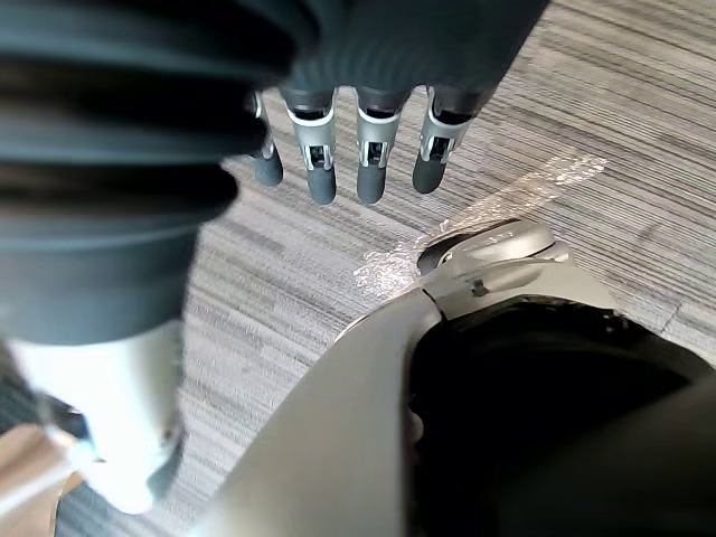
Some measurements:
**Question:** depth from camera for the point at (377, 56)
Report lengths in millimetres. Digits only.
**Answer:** 60

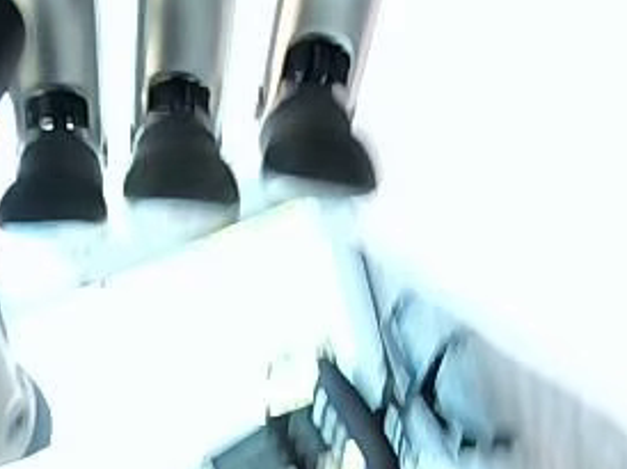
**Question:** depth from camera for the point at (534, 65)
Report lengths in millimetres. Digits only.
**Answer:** 737

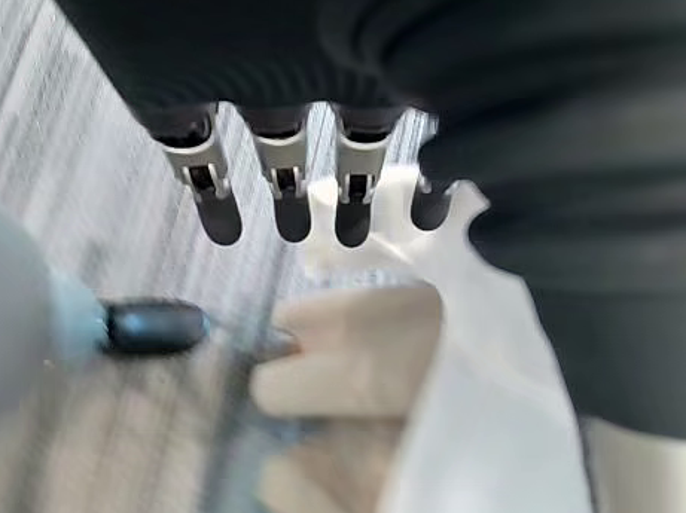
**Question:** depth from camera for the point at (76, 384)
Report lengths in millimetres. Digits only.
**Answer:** 493

